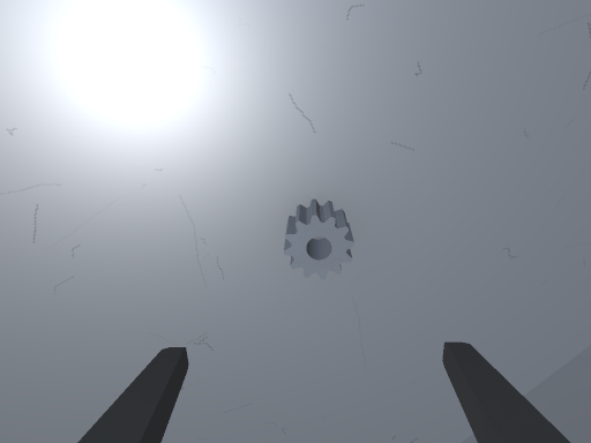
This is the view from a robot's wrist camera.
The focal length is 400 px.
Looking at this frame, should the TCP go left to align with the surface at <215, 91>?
yep
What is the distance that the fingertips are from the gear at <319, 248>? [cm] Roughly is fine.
7 centimeters
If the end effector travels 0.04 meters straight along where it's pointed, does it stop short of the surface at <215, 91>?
yep
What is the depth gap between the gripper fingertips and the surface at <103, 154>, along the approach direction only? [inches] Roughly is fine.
3 inches
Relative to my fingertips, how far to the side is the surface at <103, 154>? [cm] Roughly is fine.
left 9 centimeters
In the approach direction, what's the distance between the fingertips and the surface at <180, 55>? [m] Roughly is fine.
0.09 meters
